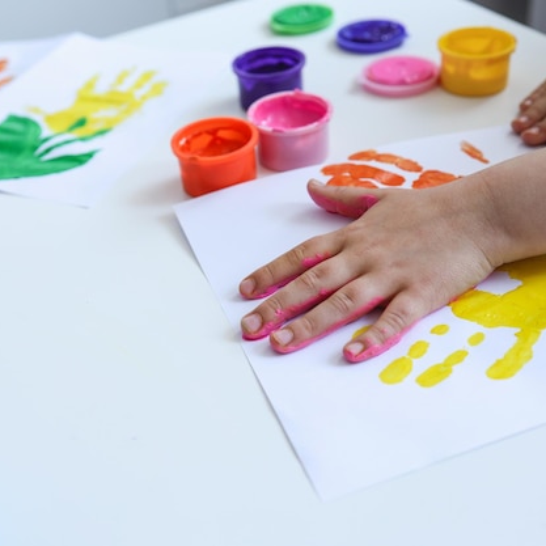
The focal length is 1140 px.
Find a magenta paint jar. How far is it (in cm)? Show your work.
Position in the image: (291, 128)
Endpoints: (273, 93), (309, 164)
Span in pixels = sqrt((309 - 273)^2 + (164 - 93)^2) = 80 px
True span: about 4.8 cm
Depth = focal length * true span / span in pixels = 1140 * 4.8 / 80 = 68.4 cm
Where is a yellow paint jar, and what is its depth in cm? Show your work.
Position in the image: (475, 60)
Endpoints: (440, 76), (516, 42)
Span in pixels = sqrt((516 - 440)^2 + (76 - 42)^2) = 83 px
True span: about 5.3 cm
Depth = focal length * true span / span in pixels = 1140 * 5.3 / 83 = 72.8 cm
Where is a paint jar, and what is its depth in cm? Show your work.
Position in the image: (215, 153)
Endpoints: (180, 165), (257, 139)
Span in pixels = sqrt((257 - 180)^2 + (165 - 139)^2) = 81 px
True span: about 4.8 cm
Depth = focal length * true span / span in pixels = 1140 * 4.8 / 81 = 67.6 cm
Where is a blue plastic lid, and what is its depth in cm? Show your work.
Position in the image: (371, 36)
Endpoints: (338, 39), (405, 33)
Span in pixels = sqrt((405 - 338)^2 + (39 - 33)^2) = 67 px
True span: about 4.8 cm
Depth = focal length * true span / span in pixels = 1140 * 4.8 / 67 = 81.7 cm
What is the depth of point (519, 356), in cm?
54.2
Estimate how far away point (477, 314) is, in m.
0.566
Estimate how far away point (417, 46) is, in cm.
79.6
